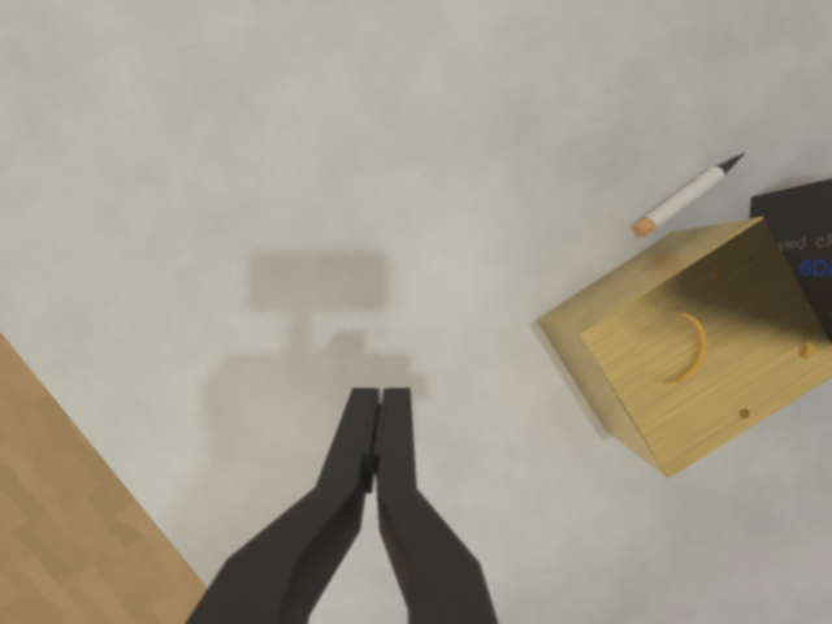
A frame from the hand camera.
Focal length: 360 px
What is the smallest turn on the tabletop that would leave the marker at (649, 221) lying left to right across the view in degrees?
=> 37
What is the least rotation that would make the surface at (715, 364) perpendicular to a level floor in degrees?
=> 90
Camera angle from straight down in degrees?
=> 6
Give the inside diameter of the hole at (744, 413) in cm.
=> 0.6
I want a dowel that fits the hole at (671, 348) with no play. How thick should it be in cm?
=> 4.0
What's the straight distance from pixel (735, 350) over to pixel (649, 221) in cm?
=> 9.7
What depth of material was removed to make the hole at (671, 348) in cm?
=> 0.4
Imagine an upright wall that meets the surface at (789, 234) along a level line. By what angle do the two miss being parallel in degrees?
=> 0
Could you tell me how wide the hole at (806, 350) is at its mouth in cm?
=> 0.9
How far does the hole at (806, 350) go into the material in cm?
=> 0.3
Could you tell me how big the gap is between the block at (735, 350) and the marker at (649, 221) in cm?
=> 0.9
